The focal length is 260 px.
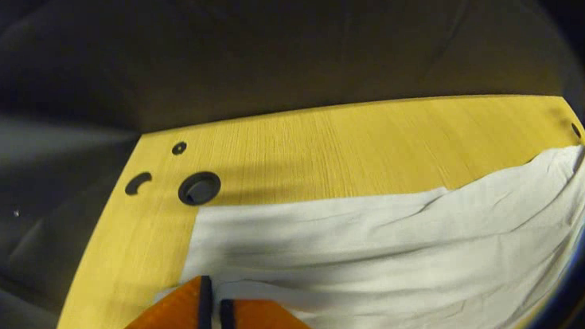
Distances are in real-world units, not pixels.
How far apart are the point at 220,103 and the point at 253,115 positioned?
60mm

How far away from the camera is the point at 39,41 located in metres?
0.14

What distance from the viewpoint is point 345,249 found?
20.7cm

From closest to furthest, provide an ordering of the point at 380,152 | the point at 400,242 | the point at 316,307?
the point at 316,307, the point at 400,242, the point at 380,152

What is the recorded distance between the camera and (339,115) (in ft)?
1.20

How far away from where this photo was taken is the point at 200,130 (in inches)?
15.20

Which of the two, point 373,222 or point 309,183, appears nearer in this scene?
point 373,222

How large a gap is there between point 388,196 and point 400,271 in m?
0.09

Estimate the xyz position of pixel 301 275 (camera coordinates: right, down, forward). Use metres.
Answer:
(0.012, 0.096, 0.183)

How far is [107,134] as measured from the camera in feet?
1.15

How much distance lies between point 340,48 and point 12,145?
0.52 meters

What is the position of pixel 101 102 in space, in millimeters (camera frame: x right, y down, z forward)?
(-261, -104, 274)

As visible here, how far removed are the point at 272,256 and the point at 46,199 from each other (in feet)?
1.50

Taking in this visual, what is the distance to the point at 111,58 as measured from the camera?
207 millimetres

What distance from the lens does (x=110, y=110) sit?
0.971ft

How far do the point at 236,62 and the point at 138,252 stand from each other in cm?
26.4

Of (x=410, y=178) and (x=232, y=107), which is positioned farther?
(x=232, y=107)

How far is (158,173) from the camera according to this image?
0.32 meters

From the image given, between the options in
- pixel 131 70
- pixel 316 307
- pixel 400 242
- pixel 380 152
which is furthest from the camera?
pixel 380 152

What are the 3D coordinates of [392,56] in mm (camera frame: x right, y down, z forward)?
(128, -137, 262)

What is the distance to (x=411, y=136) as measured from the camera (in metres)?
0.32

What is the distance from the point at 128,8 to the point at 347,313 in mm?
343

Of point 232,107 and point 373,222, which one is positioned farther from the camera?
point 232,107
